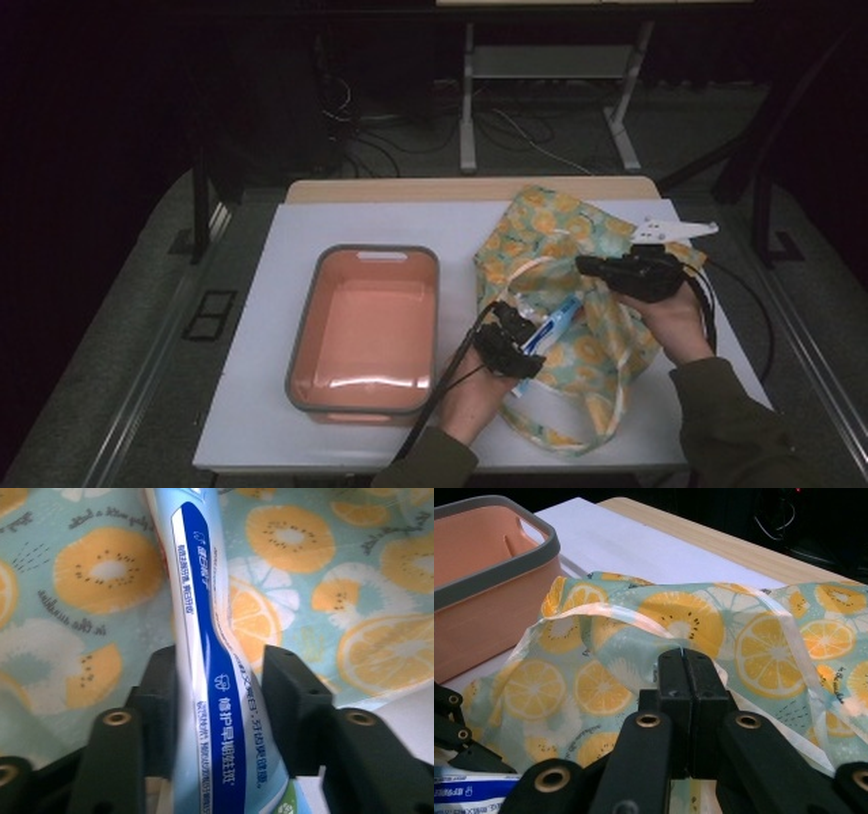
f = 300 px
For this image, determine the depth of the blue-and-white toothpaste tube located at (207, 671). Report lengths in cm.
7.9 cm.
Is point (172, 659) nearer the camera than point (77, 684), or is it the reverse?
Point (172, 659).
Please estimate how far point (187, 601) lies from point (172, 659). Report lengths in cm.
1.8 cm.
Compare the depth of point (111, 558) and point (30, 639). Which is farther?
Point (111, 558).
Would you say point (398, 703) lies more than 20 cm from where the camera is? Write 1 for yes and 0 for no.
0
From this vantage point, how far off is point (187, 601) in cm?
8.3 cm.
